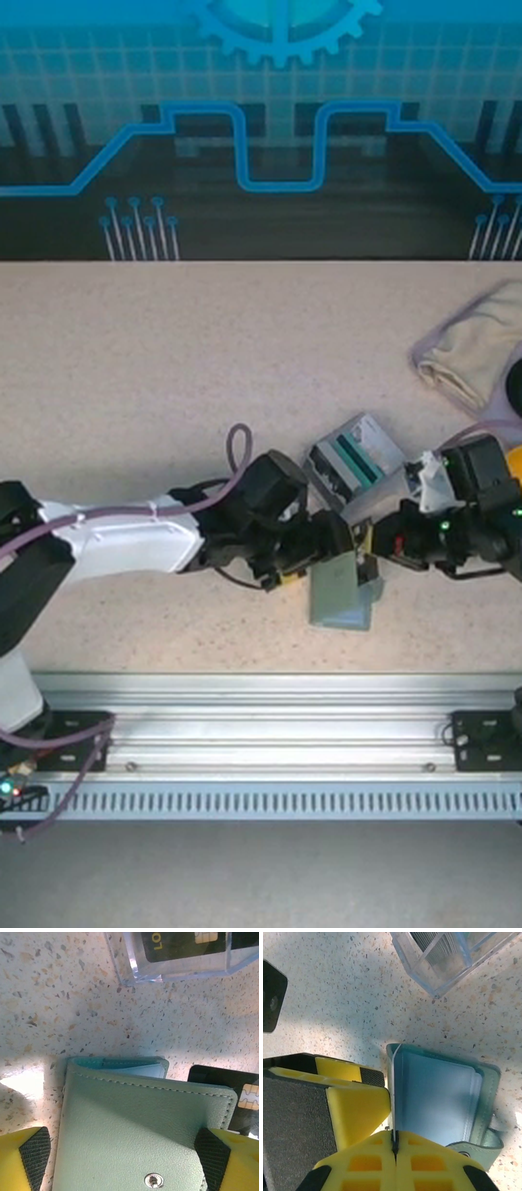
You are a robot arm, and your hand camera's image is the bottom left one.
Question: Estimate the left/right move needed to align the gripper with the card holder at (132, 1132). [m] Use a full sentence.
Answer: Lining my fingers up with the card holder at (132, 1132) takes a sideways move of 0.004 m to the right.

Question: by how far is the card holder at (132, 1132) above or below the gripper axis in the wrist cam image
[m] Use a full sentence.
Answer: In the tool frame, the up-or-down offset from the tool line to the card holder at (132, 1132) is 0.002 m up.

